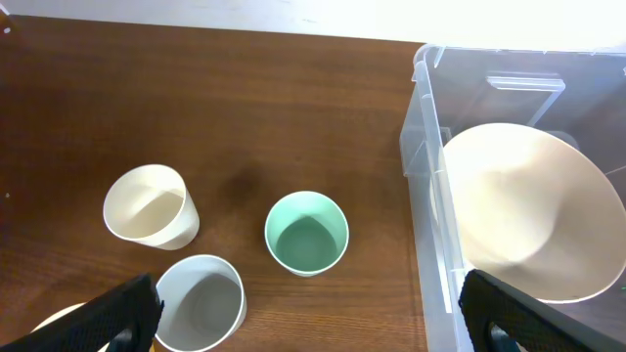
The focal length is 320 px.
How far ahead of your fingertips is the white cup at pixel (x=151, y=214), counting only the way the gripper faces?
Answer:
21.8 cm
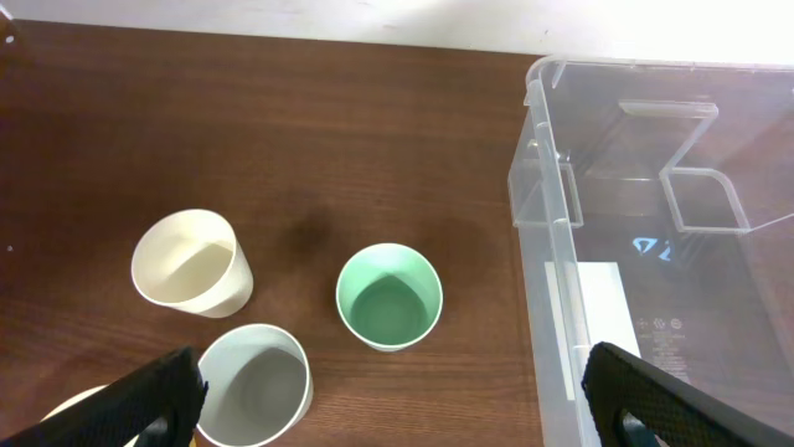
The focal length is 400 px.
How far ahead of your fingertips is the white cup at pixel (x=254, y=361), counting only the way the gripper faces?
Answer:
17.9 cm
